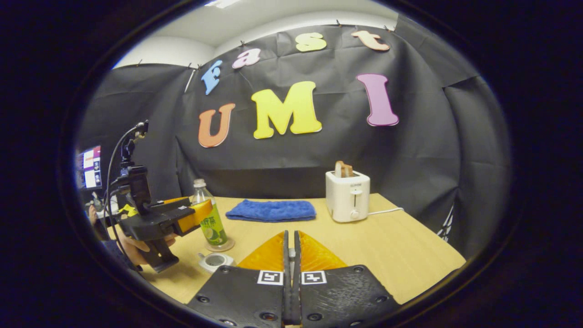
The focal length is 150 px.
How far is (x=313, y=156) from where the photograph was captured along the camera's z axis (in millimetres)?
671

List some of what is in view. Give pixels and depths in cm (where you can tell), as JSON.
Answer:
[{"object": "bottle", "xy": [209, 218]}, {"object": "coaster", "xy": [220, 248], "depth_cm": 31.1}]

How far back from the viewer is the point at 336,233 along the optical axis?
0.38 meters

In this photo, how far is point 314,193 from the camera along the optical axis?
2.294 ft

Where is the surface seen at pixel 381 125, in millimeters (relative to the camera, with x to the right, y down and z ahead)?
(397, -210, 546)

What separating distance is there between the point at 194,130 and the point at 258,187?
2.271 ft

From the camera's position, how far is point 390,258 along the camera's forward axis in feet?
0.69

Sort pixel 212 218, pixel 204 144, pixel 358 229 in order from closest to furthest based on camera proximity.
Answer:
pixel 212 218 < pixel 358 229 < pixel 204 144

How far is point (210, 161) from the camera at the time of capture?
2.682 feet

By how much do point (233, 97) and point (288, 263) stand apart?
0.99 metres

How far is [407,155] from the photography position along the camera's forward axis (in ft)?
1.72

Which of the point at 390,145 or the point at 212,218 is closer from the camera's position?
the point at 212,218

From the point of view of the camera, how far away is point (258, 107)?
740 mm

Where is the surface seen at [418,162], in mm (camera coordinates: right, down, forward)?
(588, -26, 499)

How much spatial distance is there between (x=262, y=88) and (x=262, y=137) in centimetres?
35.1

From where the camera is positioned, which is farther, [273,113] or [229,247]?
[273,113]

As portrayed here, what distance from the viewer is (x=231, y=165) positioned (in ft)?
2.56

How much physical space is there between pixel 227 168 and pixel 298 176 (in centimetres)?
42.0
